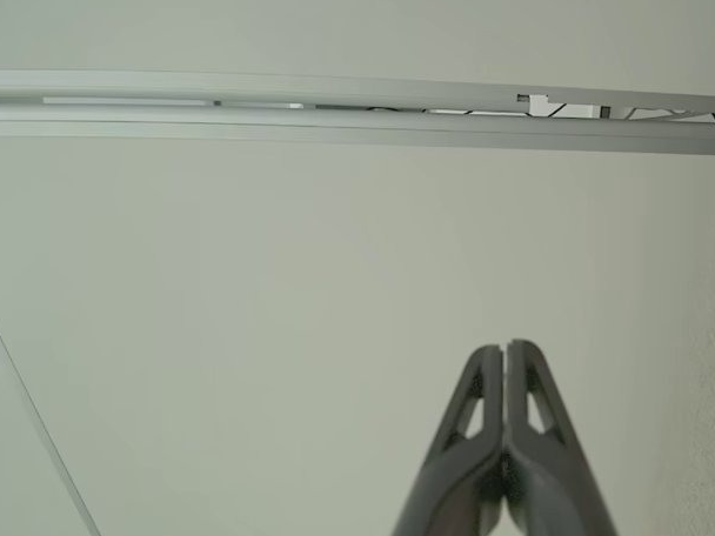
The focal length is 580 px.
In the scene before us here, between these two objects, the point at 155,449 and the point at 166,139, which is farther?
the point at 155,449

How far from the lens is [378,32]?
2.221 feet

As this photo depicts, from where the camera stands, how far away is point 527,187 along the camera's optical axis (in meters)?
0.703

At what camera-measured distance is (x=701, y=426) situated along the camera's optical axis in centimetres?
35.5

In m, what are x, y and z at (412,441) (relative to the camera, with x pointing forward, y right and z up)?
(0.916, 0.084, -0.275)

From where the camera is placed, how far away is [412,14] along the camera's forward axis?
65.9cm

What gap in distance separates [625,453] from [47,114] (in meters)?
0.914

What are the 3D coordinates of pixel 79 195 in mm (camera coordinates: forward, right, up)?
(859, -350, 92)

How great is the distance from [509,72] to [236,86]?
320mm

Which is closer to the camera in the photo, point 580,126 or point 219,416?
point 580,126

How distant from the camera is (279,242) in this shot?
82.1 cm

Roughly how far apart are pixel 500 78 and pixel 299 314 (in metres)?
0.424

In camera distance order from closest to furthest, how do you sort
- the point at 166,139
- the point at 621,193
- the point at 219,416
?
the point at 621,193 < the point at 166,139 < the point at 219,416

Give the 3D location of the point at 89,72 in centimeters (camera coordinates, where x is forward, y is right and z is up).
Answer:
(78.3, -30.5, 22.9)

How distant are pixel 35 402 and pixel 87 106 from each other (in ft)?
1.631

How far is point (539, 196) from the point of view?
704 mm

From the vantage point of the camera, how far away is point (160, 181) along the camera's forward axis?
823mm

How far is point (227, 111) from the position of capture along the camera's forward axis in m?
0.765

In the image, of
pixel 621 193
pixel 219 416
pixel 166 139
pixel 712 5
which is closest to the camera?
pixel 712 5

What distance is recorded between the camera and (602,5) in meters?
0.597

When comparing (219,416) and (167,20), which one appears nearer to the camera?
(167,20)

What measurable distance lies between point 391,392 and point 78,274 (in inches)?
18.15

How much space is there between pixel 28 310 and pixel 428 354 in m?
0.576
